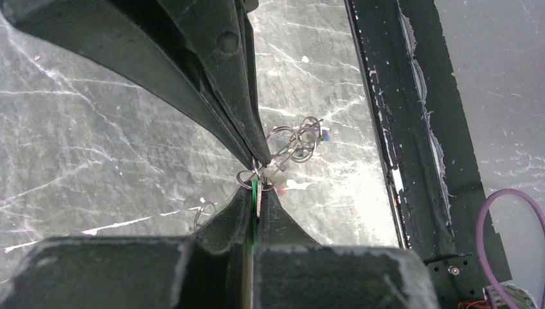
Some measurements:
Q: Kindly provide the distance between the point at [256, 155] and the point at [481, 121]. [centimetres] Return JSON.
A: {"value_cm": 38.7}
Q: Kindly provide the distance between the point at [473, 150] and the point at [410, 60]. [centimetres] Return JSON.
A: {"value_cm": 15.4}
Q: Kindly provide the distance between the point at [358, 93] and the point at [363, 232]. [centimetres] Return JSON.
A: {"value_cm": 19.6}
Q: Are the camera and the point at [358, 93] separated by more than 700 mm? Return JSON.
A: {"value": false}
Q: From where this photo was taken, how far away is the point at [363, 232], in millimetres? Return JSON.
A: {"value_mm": 385}
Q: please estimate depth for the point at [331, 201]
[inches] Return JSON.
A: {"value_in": 15.2}
